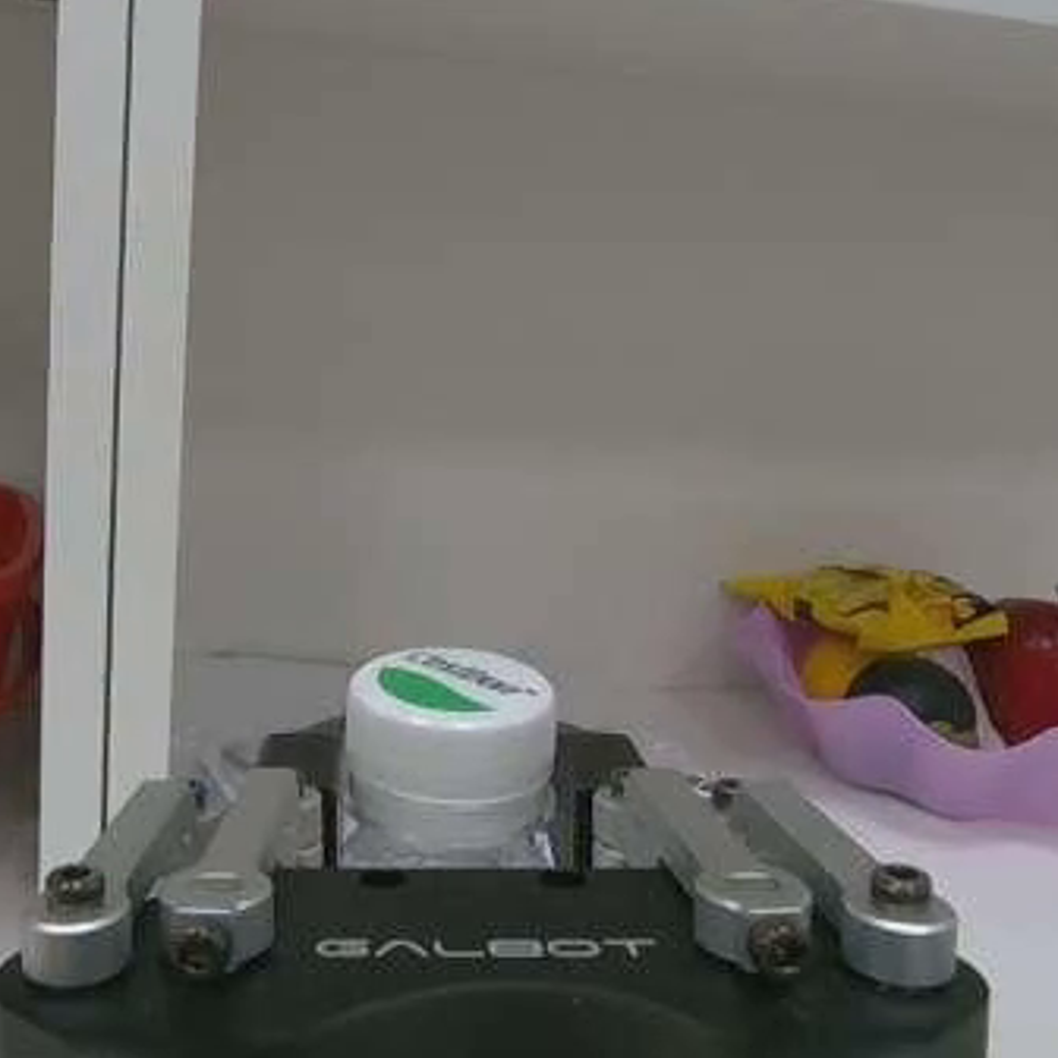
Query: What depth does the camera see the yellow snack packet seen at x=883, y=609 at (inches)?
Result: 24.1
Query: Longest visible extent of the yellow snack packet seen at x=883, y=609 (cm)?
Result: 11.9
